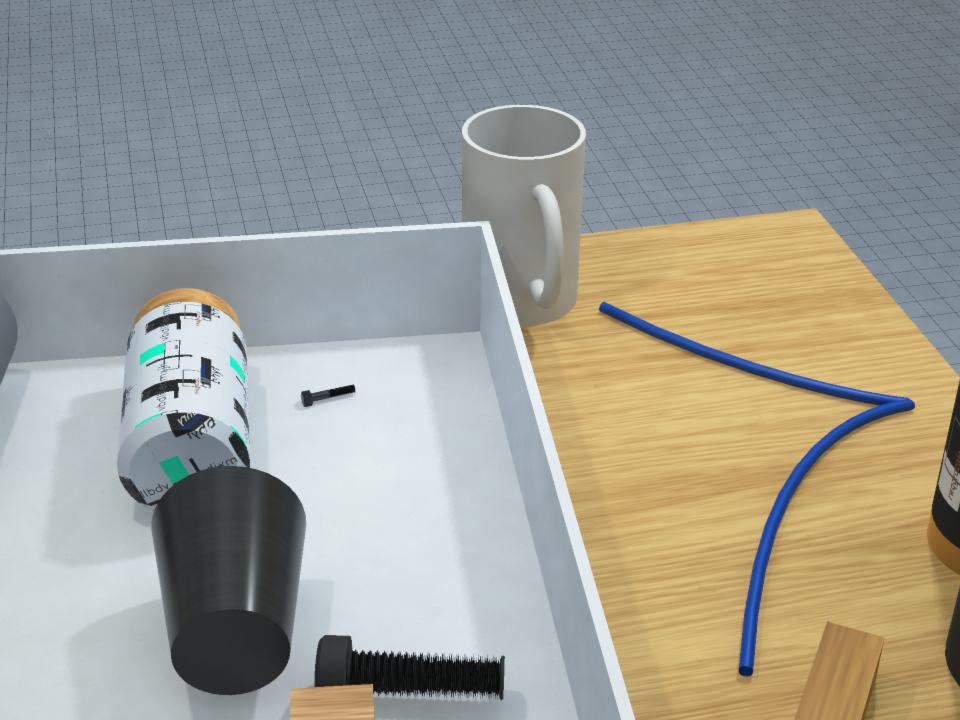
What length does the mug at (528, 201) have (millimeters)? A rough figure will do.
132 mm.
The mug at (528, 201) width (millimeters)? A rough figure will do.
70 mm.
How far does the bolt at (325, 394) lie from the point of view of this shot (millimeters)? A rough figure will do.
877 mm.
Given the jar and the mug at (528, 201), return the one closer to the camera.
The jar.
